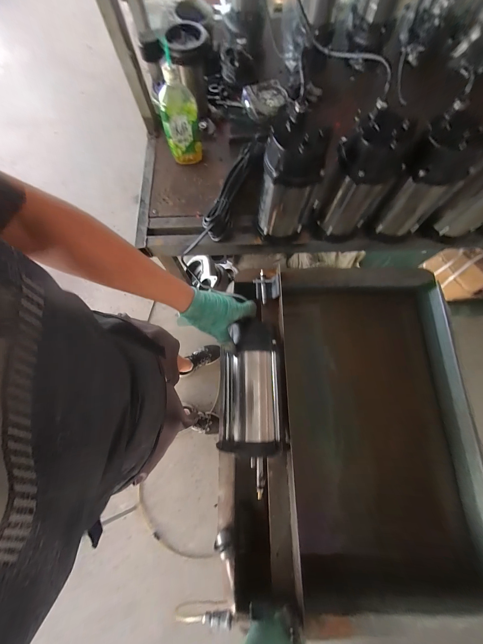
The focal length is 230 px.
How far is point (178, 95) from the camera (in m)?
0.630
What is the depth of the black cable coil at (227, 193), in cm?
68.8
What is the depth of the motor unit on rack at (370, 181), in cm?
54.8
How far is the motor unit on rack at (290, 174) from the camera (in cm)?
54.3
